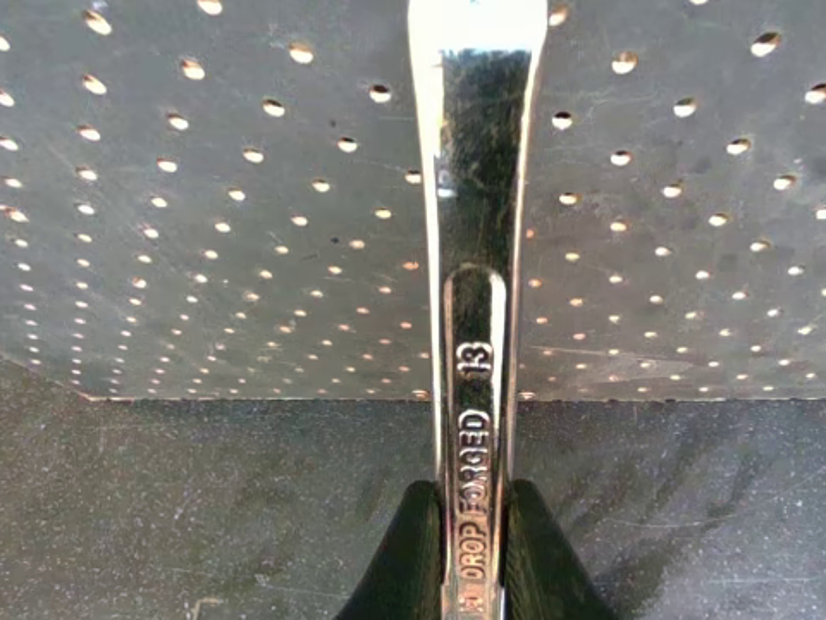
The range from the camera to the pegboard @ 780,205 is 14.2cm.
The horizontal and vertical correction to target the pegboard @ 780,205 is 7.8cm right and 3.6cm up.
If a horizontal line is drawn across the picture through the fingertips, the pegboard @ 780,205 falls above it.
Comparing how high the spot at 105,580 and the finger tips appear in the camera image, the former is lower.
